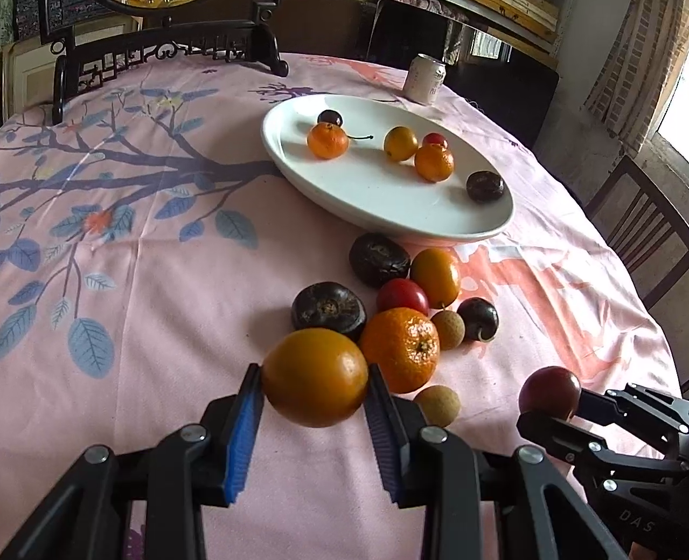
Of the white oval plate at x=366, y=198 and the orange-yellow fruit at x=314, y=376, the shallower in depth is the orange-yellow fruit.
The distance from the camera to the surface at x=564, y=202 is 40 cm.
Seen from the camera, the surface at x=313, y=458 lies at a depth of 14 cm.
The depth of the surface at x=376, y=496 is 13 cm.
